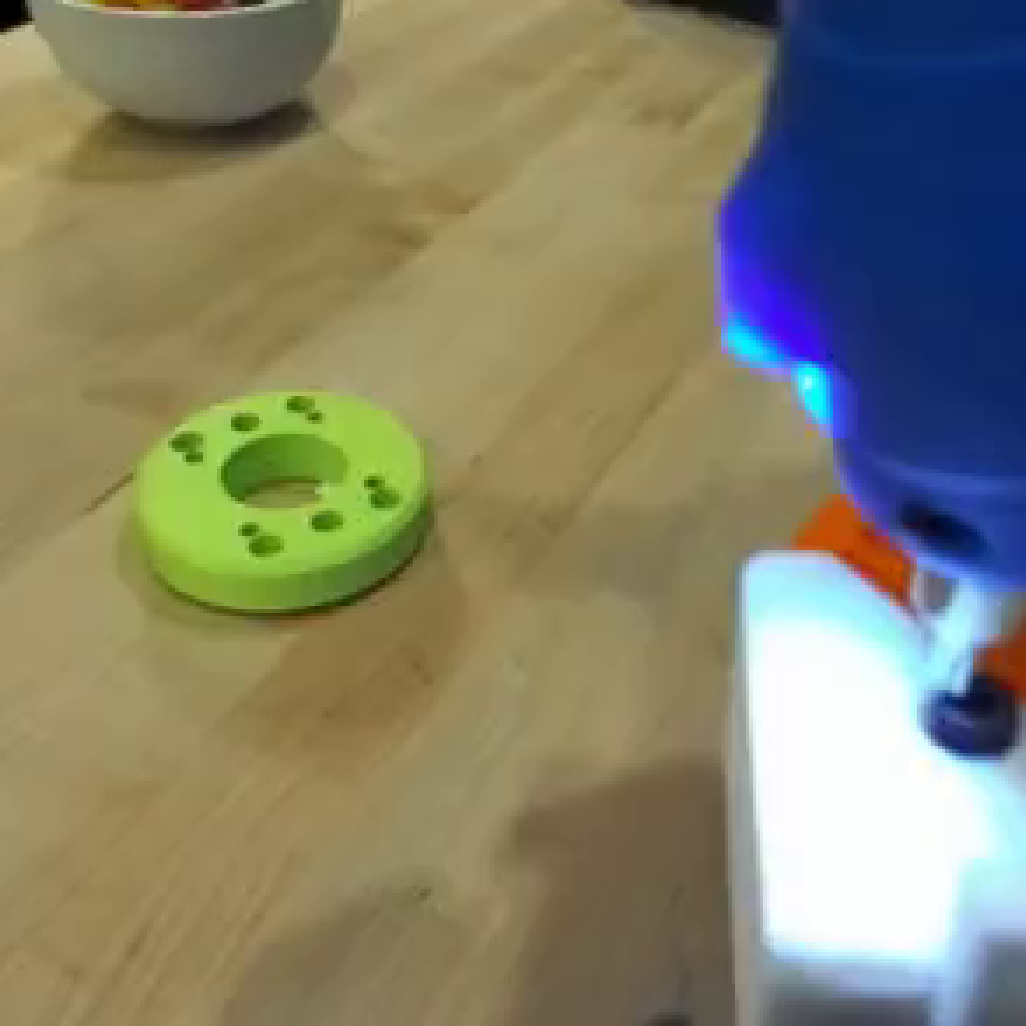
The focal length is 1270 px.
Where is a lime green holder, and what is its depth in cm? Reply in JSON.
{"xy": [267, 558], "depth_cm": 36.6}
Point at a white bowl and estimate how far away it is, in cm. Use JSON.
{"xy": [183, 64], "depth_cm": 57.0}
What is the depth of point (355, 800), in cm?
32.7
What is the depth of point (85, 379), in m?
0.458
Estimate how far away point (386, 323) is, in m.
0.505
